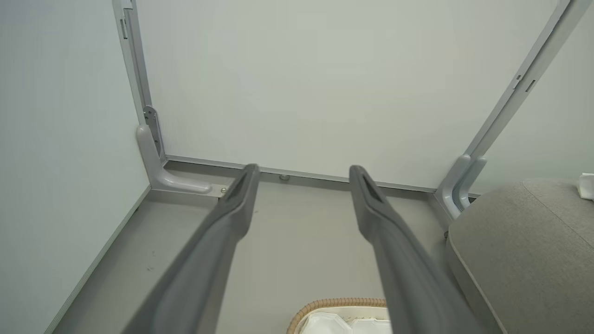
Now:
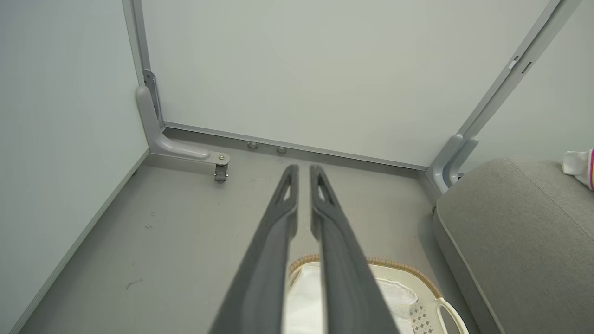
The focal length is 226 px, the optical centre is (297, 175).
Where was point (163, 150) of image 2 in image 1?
[165, 185]
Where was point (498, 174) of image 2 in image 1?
[511, 200]
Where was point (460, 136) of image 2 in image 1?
[467, 157]
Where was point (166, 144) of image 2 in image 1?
[168, 179]
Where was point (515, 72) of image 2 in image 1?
[518, 90]
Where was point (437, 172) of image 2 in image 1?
[446, 195]
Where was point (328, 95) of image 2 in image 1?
[329, 123]
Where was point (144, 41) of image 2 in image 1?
[144, 79]
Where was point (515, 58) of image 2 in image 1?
[517, 77]
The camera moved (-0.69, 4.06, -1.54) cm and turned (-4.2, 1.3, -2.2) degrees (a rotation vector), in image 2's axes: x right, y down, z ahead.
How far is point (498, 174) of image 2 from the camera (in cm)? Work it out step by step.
Same point in image 1: (511, 200)
Lens distortion: too large to triangulate
Estimated depth ~ 50.4 cm
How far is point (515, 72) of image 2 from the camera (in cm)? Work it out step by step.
Same point in image 1: (518, 90)
Lens distortion: too large to triangulate
Estimated depth ~ 63.4 cm
